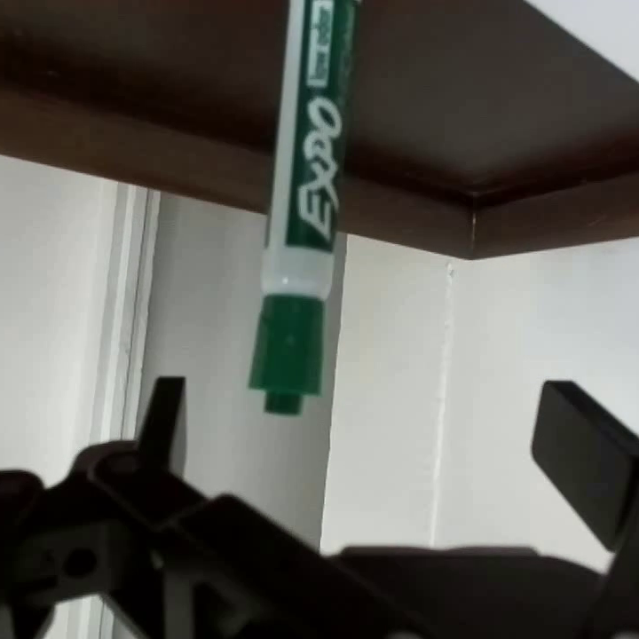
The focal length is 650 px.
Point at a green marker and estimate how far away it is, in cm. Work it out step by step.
Location: (309, 186)
Edge pixels: (272, 202), (338, 209)
Size in the image = sqrt((338 - 272)^2 + (209 - 202)^2) = 66 px
Actual size ≈ 1.6 cm
Depth = focal length * actual size / size in the image = 650 * 1.6 / 66 = 15.8 cm
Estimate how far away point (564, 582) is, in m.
0.09
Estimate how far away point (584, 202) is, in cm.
31.5
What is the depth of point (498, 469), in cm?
42.0
